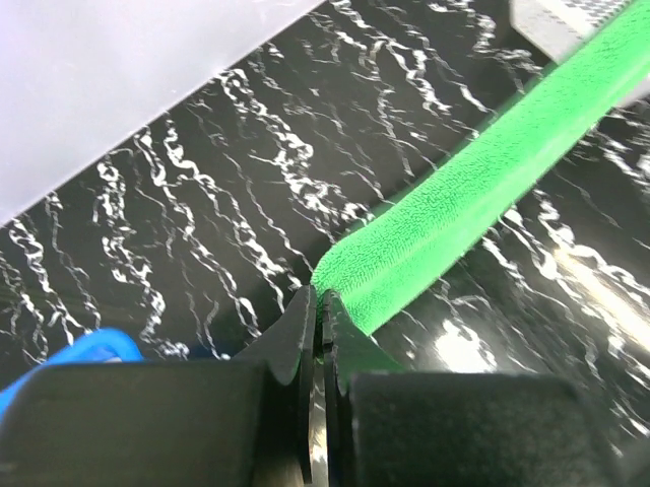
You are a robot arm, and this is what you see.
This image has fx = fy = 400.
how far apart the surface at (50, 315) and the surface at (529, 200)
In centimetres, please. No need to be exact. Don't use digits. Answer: Sixty-six centimetres
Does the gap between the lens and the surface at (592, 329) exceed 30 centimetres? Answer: Yes
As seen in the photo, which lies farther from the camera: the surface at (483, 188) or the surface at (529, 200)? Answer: The surface at (529, 200)
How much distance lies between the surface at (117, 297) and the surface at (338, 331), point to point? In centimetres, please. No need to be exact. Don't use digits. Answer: Fifty-three centimetres
